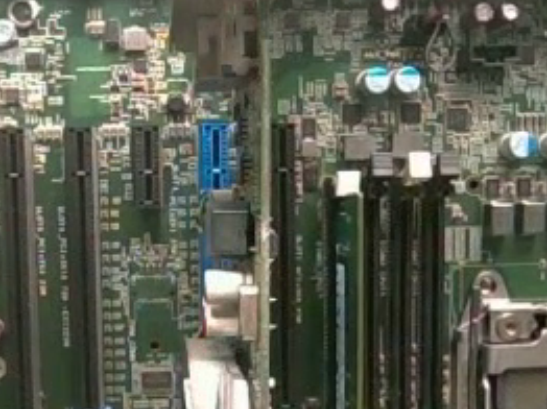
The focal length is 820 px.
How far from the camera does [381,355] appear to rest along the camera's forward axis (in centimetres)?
26.5

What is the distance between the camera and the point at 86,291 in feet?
0.831

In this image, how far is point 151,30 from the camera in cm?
25.6

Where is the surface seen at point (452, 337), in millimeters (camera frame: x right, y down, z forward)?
(57, 43, 270)

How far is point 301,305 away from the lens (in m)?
0.263

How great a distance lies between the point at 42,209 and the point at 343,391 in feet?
0.361

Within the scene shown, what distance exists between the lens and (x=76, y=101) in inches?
9.97

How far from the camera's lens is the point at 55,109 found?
25.2cm

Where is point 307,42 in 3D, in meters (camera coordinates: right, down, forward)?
(0.010, -0.050, 0.262)

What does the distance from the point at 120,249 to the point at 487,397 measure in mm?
127

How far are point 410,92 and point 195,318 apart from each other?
9.8 centimetres

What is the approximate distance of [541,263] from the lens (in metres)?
0.274

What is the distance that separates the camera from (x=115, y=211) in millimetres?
256

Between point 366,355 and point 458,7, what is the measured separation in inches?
4.42

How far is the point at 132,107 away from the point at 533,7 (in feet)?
0.422

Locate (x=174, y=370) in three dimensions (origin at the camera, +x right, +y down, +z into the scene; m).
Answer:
(-0.032, 0.053, 0.260)

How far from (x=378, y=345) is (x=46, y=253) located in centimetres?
10.9

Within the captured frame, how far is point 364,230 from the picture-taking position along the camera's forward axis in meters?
0.260
